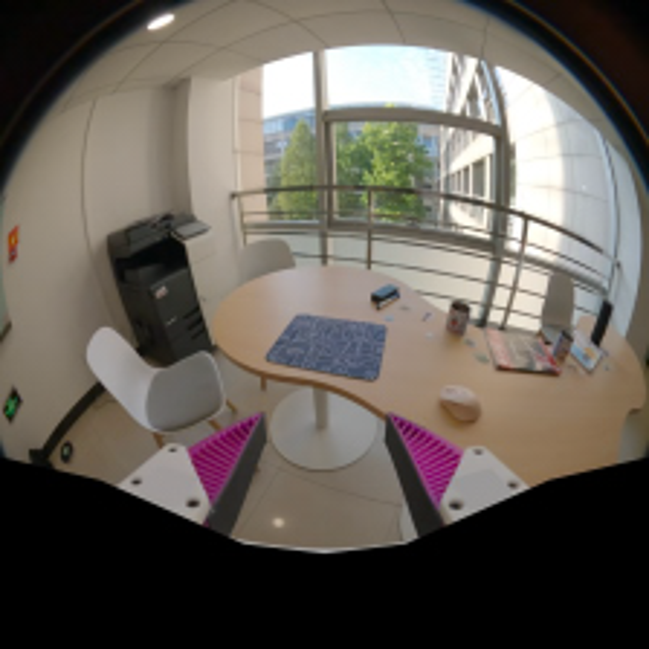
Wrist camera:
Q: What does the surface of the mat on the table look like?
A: It is dark blue with a pattern of thin, light lines all over it.
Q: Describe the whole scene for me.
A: A curvy wooden table with a mat, a mouse and other small items on it stands in a bright office room beside a large window with a metal railing. White chairs are placed around the table, and a dark printer stands near the left wall. Trees and buildings can be seen outside, and two gripper fingers with pink ribbed pads reach in from the bottom.
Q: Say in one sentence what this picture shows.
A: It shows a wide-angle view of an office room with a wooden table, white chairs, a printer and a big window, seen from behind a gripper.
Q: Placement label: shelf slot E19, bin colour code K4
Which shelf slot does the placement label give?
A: The label gives shelf slot E19.
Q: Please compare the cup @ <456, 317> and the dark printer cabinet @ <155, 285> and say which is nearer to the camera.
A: The cup.
